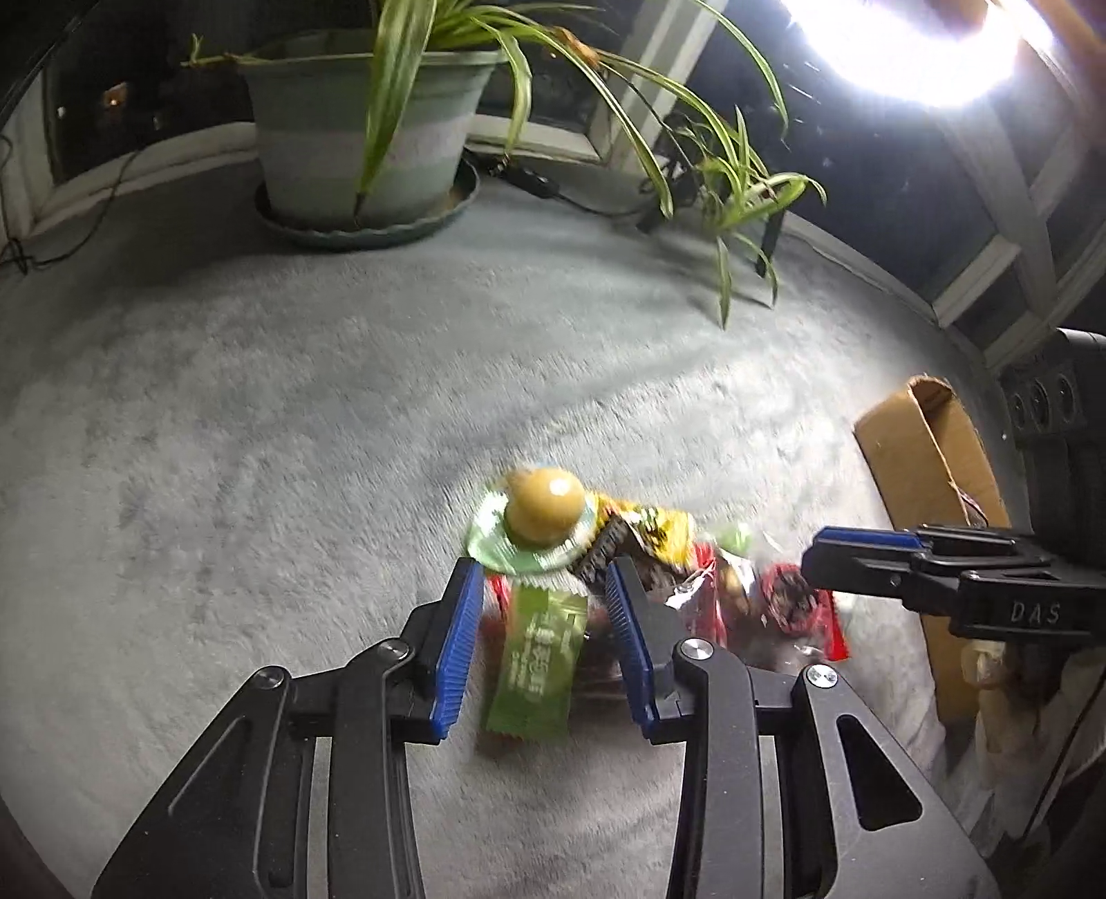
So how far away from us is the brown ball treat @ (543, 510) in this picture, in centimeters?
It's roughly 14.5 cm from the lens.
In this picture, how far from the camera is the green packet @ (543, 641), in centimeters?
11.4 cm from the camera.
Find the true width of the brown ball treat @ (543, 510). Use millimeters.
Around 28 mm across.
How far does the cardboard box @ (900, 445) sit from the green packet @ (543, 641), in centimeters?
Roughly 27.2 cm.
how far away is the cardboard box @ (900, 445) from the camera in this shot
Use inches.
Somewhere near 8.5 in.
